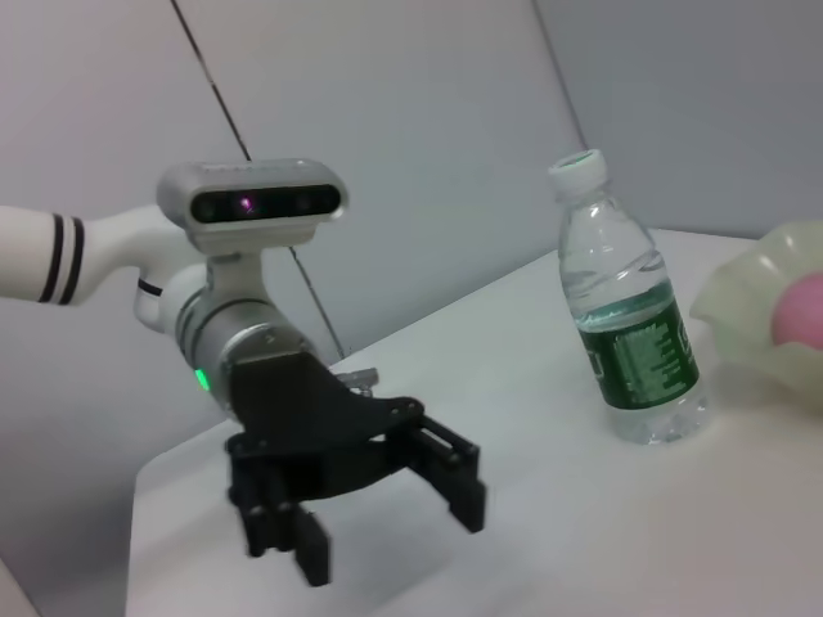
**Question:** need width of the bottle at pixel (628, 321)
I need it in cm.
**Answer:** About 5.9 cm.

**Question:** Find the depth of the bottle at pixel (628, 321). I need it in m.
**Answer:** About 0.440 m.

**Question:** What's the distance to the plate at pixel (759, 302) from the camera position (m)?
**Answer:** About 0.513 m.

